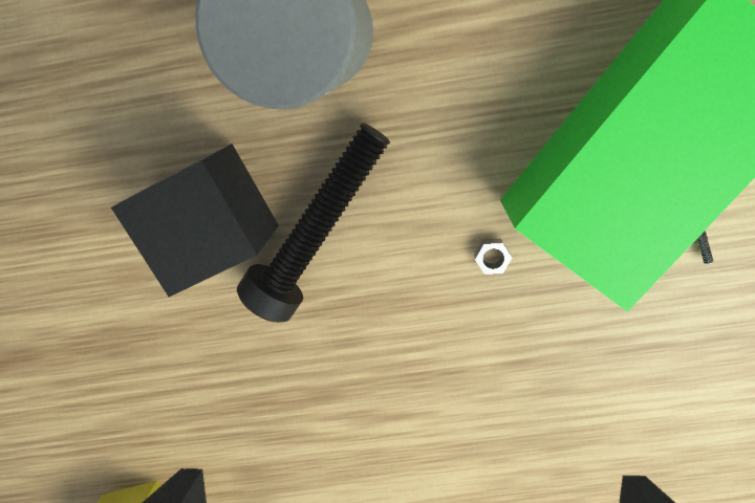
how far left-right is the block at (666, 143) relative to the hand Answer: right: 6.1 cm
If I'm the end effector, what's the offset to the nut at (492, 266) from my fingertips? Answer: right: 2.5 cm, up: 1.0 cm and forward: 9.3 cm
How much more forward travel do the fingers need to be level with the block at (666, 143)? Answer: 6.4 cm
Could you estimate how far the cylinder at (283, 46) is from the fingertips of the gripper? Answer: 8.8 cm
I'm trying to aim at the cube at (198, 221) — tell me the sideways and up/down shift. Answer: left: 5.6 cm and up: 3.0 cm
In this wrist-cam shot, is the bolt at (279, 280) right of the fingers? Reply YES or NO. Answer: NO
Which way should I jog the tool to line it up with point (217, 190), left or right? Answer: left
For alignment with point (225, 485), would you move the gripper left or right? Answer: left
